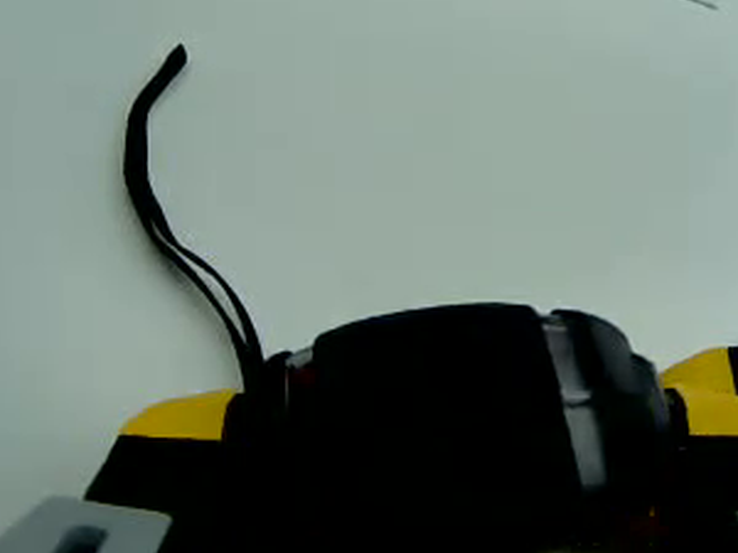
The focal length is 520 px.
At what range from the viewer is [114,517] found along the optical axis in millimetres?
73

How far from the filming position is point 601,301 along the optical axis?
18.6 cm

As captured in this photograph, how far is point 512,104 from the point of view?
0.773 ft

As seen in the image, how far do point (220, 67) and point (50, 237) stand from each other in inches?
4.26

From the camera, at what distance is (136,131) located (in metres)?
0.184

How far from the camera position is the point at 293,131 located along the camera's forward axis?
0.203 metres

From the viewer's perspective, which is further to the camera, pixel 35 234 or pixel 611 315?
pixel 611 315

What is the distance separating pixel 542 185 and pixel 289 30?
0.477 ft

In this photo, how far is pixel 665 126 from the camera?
9.95 inches

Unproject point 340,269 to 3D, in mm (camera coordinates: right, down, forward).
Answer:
(-10, -2, 177)

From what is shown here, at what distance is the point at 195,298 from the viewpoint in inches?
6.40

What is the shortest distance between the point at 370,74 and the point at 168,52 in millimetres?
98

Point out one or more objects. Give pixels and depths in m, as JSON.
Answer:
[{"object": "tabletop", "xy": [444, 104], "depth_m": 0.227}, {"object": "tape measure", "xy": [429, 463], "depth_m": 0.078}]

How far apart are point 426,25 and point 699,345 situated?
8.41 inches

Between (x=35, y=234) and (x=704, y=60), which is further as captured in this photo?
(x=704, y=60)

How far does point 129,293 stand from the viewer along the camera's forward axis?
15.9cm

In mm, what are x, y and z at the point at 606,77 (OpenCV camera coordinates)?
(140, -116, 267)

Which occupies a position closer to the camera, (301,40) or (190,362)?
(190,362)
